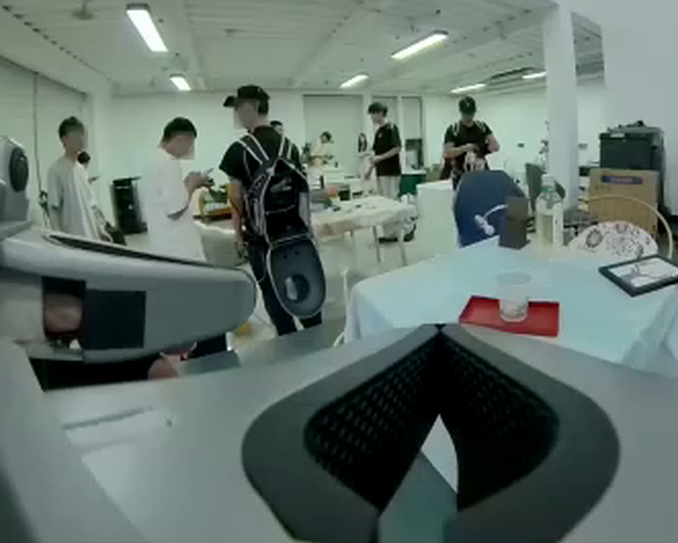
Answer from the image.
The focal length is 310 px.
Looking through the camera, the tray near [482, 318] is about 60.2 cm away.
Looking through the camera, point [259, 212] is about 160.8 cm away.
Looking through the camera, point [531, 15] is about 224.6 cm away.
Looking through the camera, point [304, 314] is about 172.3 cm away.
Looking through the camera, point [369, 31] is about 326.2 cm away.
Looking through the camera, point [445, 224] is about 404.4 cm away.
